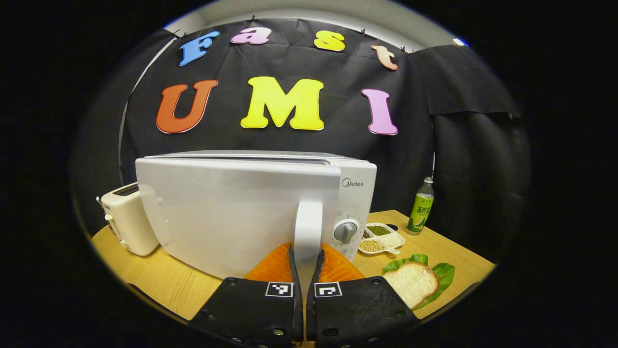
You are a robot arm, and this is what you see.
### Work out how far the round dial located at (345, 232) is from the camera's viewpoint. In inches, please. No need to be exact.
The round dial located at (345, 232) sits about 8 in away.

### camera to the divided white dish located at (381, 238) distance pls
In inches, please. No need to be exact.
Maybe 14 in.

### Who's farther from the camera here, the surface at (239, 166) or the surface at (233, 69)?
The surface at (233, 69), I'd say.

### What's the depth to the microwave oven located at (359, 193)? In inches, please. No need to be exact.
About 8 in from the camera.

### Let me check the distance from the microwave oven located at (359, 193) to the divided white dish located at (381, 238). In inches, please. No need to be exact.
10 in

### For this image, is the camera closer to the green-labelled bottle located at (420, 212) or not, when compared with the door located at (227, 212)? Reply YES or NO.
NO

